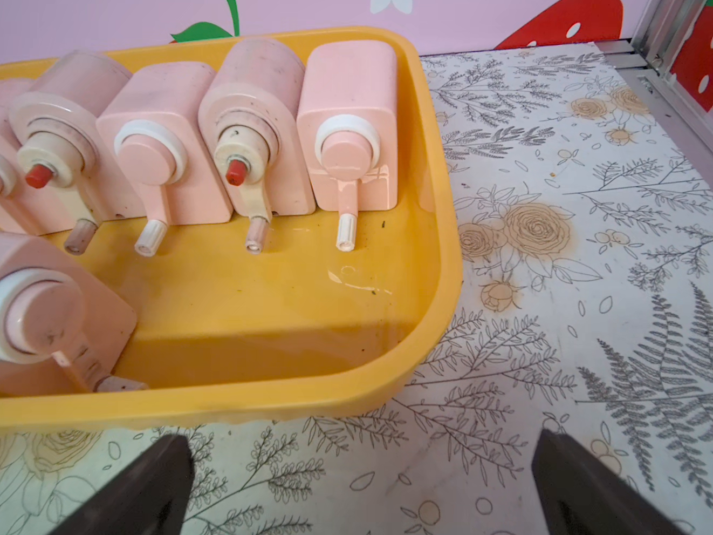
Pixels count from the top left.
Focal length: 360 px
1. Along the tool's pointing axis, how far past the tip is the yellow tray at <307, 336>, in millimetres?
I'd say 96 millimetres.
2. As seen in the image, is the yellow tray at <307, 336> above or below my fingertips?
The yellow tray at <307, 336> appears above the fingertips in the image.
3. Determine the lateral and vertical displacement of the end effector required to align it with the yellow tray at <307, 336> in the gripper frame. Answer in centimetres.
It's 3.0 centimetres to the left and 3.9 centimetres down.
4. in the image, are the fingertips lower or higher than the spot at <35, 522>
In the image, the fingertips appear higher than the spot at <35, 522>.
